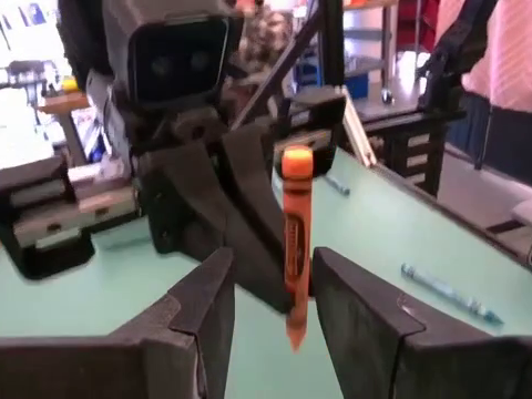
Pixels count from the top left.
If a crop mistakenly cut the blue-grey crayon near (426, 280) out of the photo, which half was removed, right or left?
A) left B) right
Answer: B)
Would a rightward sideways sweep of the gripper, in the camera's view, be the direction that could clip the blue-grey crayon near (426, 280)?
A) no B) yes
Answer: B)
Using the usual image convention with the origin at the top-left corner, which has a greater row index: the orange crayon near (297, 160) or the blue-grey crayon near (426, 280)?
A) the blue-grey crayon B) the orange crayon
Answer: A)
